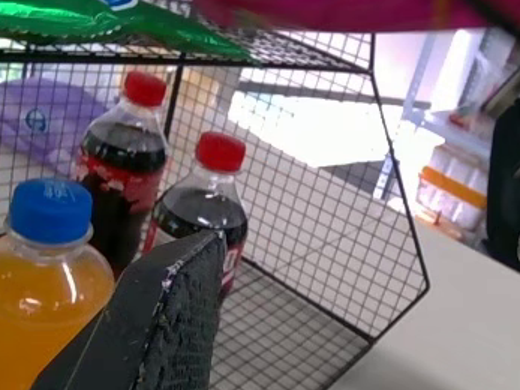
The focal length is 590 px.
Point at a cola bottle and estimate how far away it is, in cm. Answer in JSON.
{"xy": [120, 158], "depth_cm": 38.0}
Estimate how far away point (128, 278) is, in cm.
7.6
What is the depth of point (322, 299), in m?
0.513
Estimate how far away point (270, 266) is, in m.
0.533
